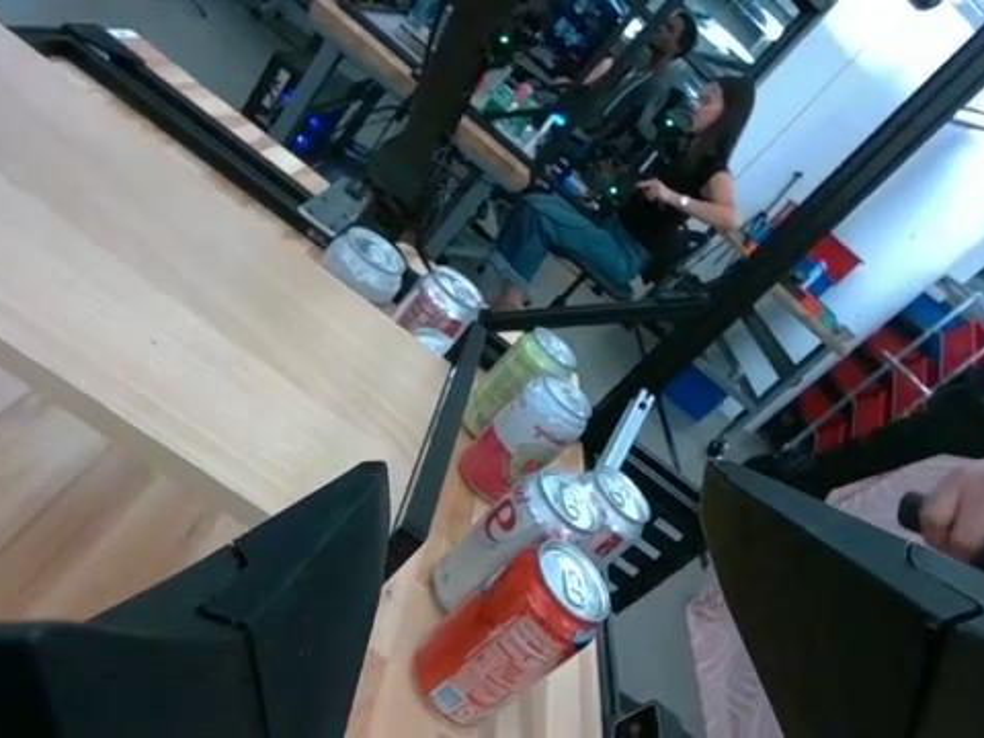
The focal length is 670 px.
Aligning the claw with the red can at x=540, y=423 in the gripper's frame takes 3.5 cm right and 16.7 cm down.
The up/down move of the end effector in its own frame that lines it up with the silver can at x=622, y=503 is 18.9 cm down.
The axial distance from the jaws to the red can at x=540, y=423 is 39.7 cm.
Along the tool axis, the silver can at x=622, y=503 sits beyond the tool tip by 31.0 cm.
